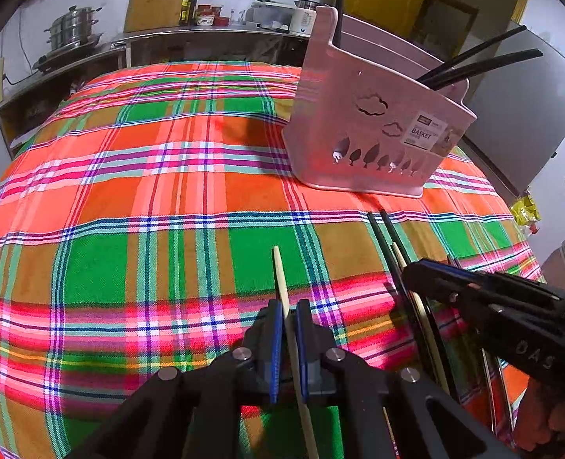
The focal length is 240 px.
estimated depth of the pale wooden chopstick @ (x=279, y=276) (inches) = 5.3
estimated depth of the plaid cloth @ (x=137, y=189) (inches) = 5.8
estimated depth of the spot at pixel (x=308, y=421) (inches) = 3.4
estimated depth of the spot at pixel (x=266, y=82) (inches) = 11.8
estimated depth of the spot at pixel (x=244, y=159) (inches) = 7.6
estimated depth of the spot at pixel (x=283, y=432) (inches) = 3.3
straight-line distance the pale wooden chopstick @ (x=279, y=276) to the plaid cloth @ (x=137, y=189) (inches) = 4.6
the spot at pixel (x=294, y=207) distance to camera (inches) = 6.7
